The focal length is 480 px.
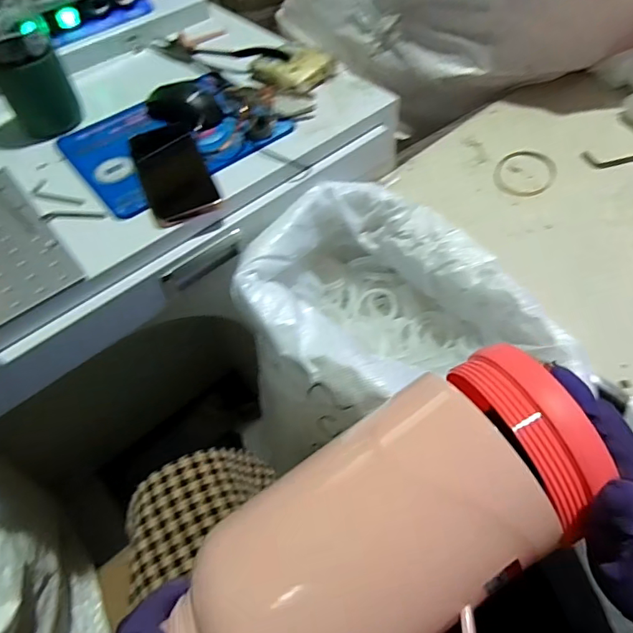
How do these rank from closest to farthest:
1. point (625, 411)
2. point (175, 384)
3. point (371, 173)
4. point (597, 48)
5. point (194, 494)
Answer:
point (194, 494) → point (625, 411) → point (371, 173) → point (597, 48) → point (175, 384)

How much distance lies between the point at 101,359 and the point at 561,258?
791mm

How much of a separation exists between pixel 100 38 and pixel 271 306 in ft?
1.724

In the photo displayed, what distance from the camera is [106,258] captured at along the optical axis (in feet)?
1.646

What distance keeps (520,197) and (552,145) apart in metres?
0.122

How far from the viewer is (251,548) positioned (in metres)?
0.289

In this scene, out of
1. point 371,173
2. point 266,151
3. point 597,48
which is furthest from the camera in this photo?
point 597,48

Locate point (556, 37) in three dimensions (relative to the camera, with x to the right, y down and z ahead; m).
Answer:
(0.376, -0.438, 0.737)

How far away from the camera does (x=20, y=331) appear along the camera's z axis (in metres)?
0.461

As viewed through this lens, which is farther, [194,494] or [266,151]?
[266,151]

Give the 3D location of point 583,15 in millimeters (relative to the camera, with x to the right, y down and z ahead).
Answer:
(406, -458, 715)

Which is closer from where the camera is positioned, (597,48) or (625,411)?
(625,411)

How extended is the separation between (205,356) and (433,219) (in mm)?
632

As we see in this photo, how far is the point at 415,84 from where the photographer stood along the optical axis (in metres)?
0.812

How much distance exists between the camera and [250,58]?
682 mm

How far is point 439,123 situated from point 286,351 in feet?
1.860

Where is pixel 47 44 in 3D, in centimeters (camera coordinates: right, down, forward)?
(-32.4, -32.8, 57.5)

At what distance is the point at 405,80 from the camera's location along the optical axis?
816 mm

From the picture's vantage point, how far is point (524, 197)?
0.665 metres

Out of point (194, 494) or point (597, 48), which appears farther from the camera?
point (597, 48)

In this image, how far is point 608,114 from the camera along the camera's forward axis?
749mm

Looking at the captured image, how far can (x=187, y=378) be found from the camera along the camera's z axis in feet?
3.455

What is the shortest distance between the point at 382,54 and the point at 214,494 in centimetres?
74.8
